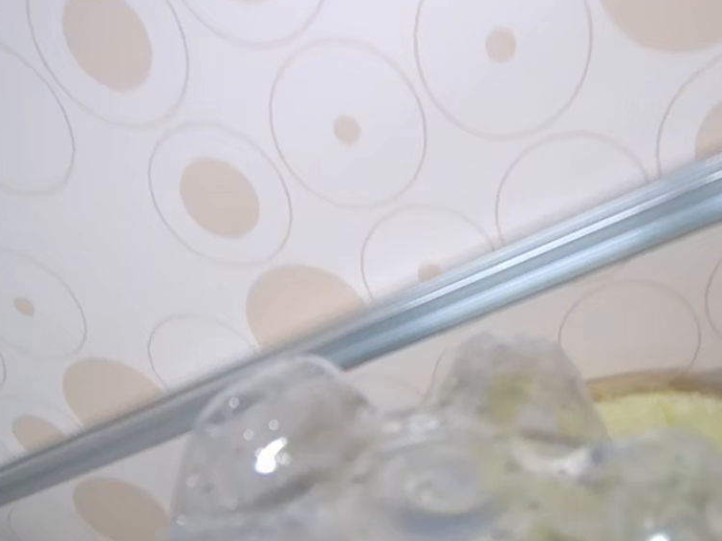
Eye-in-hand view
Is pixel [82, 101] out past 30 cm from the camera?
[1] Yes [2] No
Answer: 1
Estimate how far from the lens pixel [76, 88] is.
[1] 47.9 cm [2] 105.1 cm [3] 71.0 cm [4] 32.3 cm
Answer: 1
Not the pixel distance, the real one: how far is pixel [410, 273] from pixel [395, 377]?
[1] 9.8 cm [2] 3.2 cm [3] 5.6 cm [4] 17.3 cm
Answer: 1
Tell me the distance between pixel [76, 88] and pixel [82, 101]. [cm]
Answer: 0.8 cm
